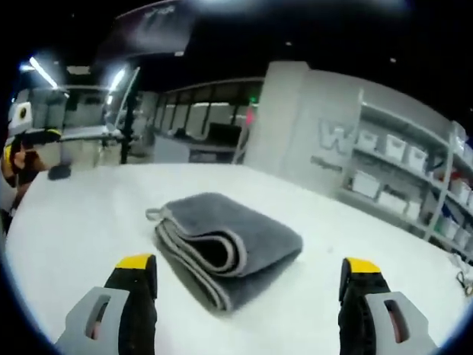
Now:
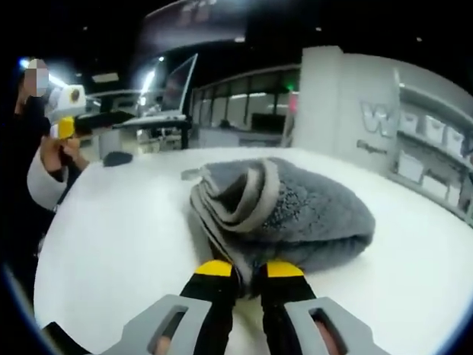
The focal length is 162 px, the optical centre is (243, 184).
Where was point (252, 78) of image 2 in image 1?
[216, 87]
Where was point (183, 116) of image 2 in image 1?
[119, 132]
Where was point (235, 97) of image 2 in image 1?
[197, 105]
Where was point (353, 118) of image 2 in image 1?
[310, 135]
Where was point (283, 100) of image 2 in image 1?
[243, 112]
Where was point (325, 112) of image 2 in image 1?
[281, 127]
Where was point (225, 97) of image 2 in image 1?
[188, 105]
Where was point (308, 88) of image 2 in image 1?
[267, 104]
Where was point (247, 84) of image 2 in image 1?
[211, 92]
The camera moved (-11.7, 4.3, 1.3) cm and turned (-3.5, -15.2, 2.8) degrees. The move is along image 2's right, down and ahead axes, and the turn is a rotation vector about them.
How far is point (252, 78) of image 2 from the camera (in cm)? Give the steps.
Match in image 1: (216, 87)
Lens distortion: too large to triangulate
Estimated depth ≈ 369.2 cm
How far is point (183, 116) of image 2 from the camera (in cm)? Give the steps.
Match in image 1: (119, 132)
Lens distortion: too large to triangulate
Estimated depth ≈ 49.6 cm
